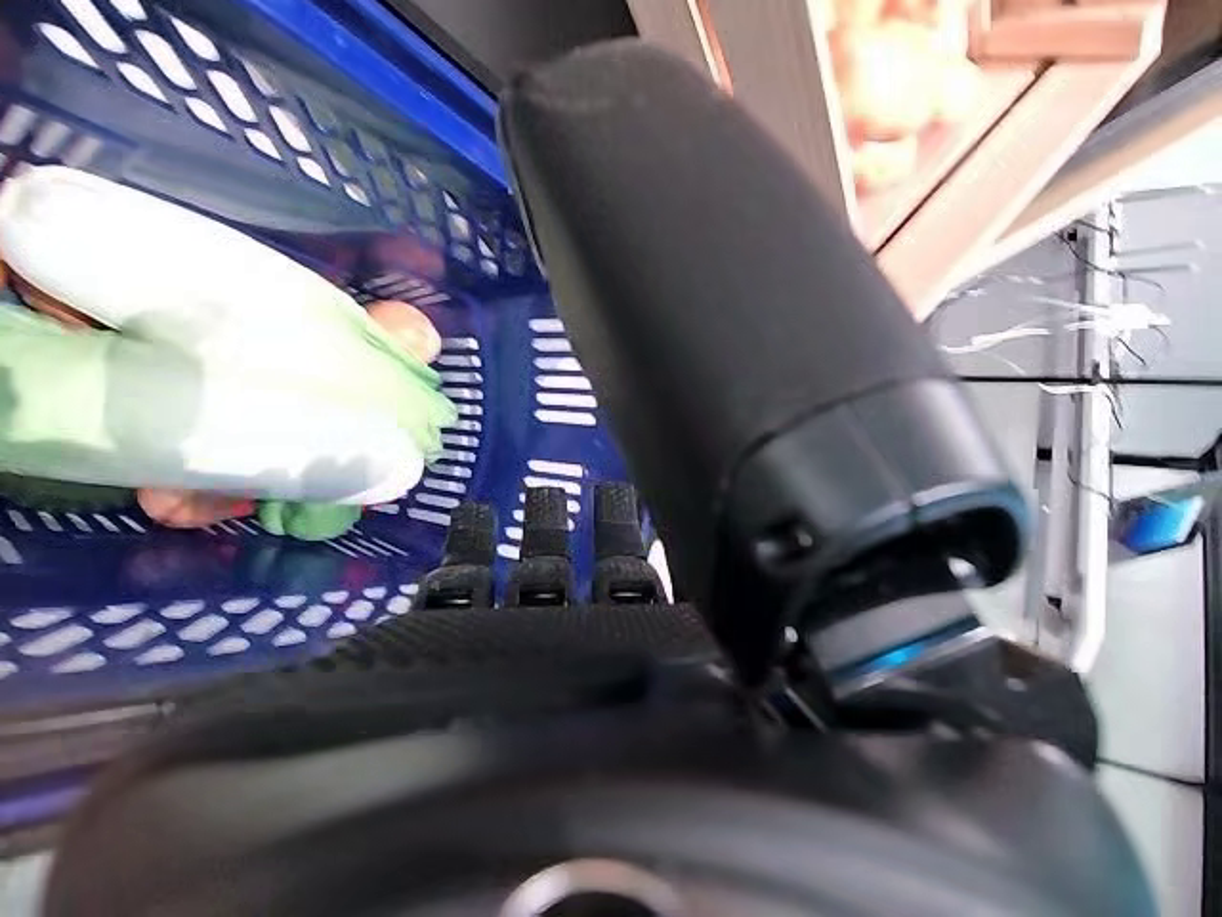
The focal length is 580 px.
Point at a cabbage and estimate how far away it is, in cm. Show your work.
Position in the image: (212, 373)
Edge pixels: (191, 488), (217, 357)
Apparent size = sqrt((217 - 191)^2 + (488 - 357)^2) = 134 px
True size: about 8.3 cm
Depth = focal length * true size / apparent size = 580 * 8.3 / 134 = 35.9 cm
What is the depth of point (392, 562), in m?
0.426
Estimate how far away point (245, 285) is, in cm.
36.9
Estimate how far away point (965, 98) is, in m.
0.435
